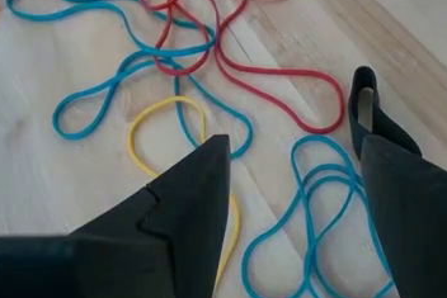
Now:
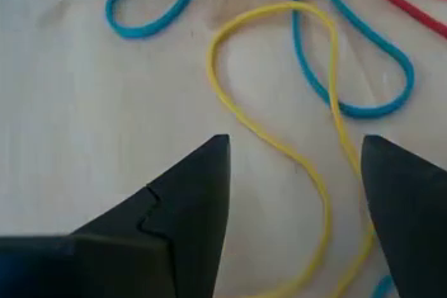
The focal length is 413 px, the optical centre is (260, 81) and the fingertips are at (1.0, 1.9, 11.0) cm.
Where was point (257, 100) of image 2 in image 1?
[163, 163]
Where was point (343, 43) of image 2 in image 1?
[209, 117]
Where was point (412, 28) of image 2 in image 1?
[248, 98]
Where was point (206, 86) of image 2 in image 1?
[131, 161]
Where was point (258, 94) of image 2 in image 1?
[164, 159]
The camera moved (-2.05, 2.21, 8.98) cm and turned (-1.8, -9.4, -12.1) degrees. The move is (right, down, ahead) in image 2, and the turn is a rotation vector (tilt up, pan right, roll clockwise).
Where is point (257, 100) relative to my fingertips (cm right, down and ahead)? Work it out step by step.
In image 1: (163, 163)
Lens distortion: small
Corrected for the turn = (163, 163) rotated by (1.8, 9.4, 12.1) degrees = (219, 133)
Disparity in x = 219 - 257 = -38 px
Pixels from centre = 219 - 260 = -41 px
Depth = (focal length * move right - pixels from centre * move ahead) / disparity = (413 * (-2.05) - (-41) * 8.98) / (-38) = (-846.65 - (-368.18)) / (-38) = -478.47 / (-38) = 12.6 cm
Right of the camera = (x - centre x) * depth / focal length = (257 - 260) * 12.6 / 413 = -0.1 cm
Down from the camera = (y - centre y) * depth / focal length = (100 - 81) * 12.6 / 413 = 0.6 cm
Offset = (right, down, depth) - fingertips = (-0.1, 0.6, 12.6) - (1.0, 1.9, 11.0) = (-1.1, -1.3, 1.6) cm
Would the fingertips close on that exact spot? no
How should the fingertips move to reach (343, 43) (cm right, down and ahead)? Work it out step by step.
In image 1: (209, 117)
Lens distortion: small
Corrected for the turn = (209, 117) rotated by (1.8, 9.4, 12.1) degrees = (272, 100)
Disparity in x = 272 - 343 = -71 px
Pixels from centre = 272 - 260 = 12 px
Depth = (focal length * move right - pixels from centre * move ahead) / disparity = (413 * (-2.05) - 12 * 8.98) / (-71) = (-846.65 - 107.76) / (-71) = -954.41 / (-71) = 13.4 cm
Right of the camera = (x - centre x) * depth / focal length = (343 - 260) * 13.4 / 413 = 2.7 cm
Down from the camera = (y - centre y) * depth / focal length = (43 - 81) * 13.4 / 413 = -1.2 cm
Offset = (right, down, depth) - fingertips = (2.7, -1.2, 13.4) - (1.0, 1.9, 11.0) = (1.7, -3.1, 2.4) cm
Would the fingertips close on that exact spot? no
